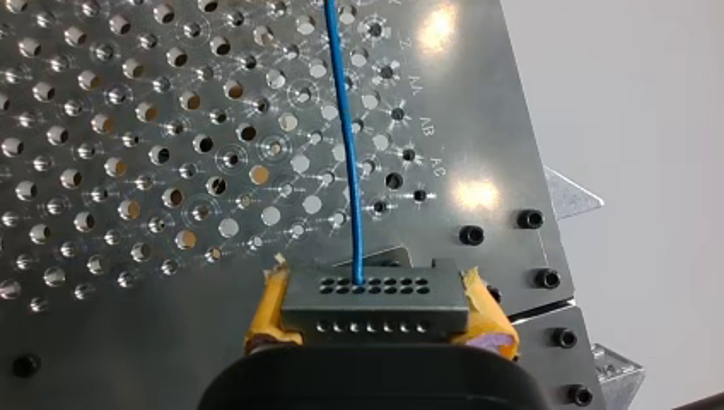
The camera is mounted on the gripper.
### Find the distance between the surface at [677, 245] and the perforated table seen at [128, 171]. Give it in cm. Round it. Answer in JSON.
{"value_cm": 28}

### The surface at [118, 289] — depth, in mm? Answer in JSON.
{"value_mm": 234}

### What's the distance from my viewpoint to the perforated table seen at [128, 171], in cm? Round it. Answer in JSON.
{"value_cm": 23}

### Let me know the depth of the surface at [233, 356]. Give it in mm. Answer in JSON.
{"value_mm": 239}

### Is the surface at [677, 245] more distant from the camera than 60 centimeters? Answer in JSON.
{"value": false}

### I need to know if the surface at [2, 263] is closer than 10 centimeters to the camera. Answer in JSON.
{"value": false}

